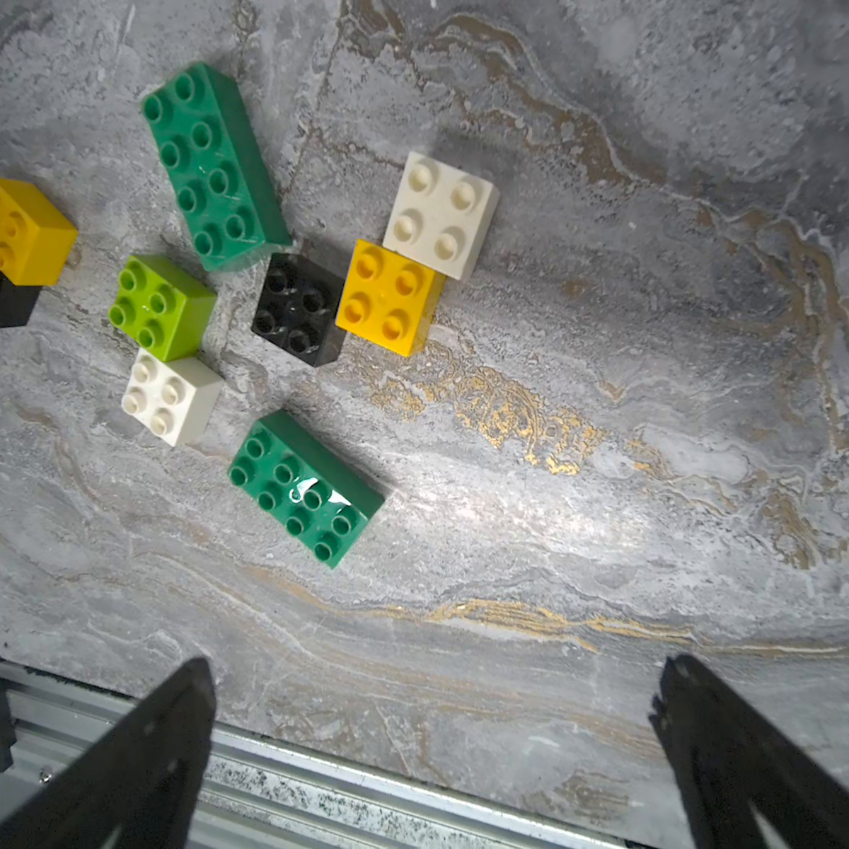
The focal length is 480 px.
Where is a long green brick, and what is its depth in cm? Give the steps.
Position in the image: (194, 110)
Opposite edges: (171, 181), (258, 147)
Apparent size = √((258 − 171)² + (181 − 147)²) = 93 px
True size ≈ 3.7 cm
Depth = focal length × true size ÷ apparent size = 480 × 3.7 ÷ 93 = 19.1 cm
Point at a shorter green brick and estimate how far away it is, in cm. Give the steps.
Position in the image: (293, 475)
Opposite edges: (246, 436), (358, 535)
Apparent size = √((358 − 246)² + (535 − 436)²) = 149 px
True size ≈ 6.2 cm
Depth = focal length × true size ÷ apparent size = 480 × 6.2 ÷ 149 = 20.0 cm
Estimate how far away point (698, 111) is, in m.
0.156
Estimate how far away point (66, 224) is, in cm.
22.4
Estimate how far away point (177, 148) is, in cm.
18.1
